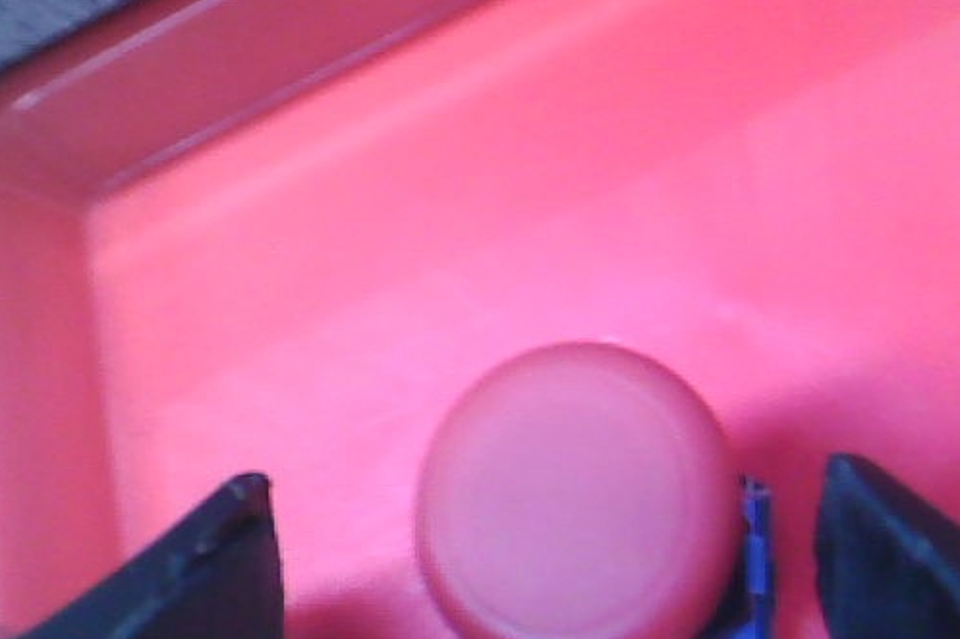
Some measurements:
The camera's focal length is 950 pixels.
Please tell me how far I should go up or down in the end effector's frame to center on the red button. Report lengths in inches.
up: 0.4
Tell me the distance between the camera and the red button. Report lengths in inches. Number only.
4.2
